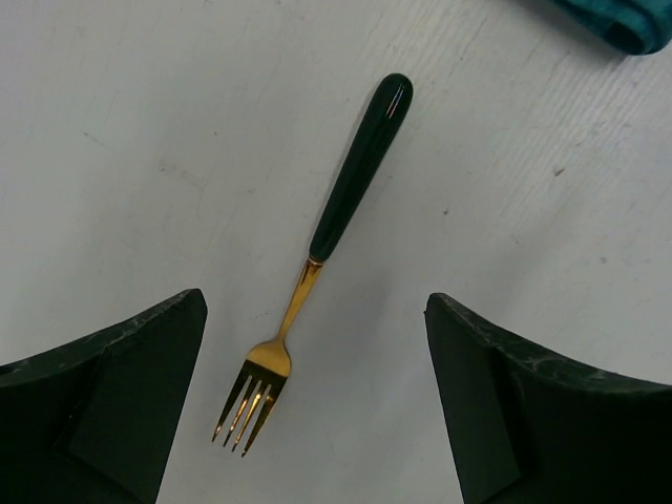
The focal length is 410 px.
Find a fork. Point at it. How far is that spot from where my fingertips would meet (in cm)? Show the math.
Where the fingertips would meet: at (313, 302), depth ≈ 14.9 cm
Fork: at (265, 373), depth ≈ 21.4 cm
Ahead = object depth - fingertip depth = 21.4 - 14.9 = 6.5 cm
Right of the fingertips ≈ -2.7 cm
Down from the fingertips ≈ 4.4 cm
Total distance = √(ahead² + right² + down²) = √(6.5² + (-2.7)² + 4.4²) = 8.3 cm
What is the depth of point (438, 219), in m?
0.181
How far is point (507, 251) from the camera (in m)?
0.179
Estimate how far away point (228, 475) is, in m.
0.239
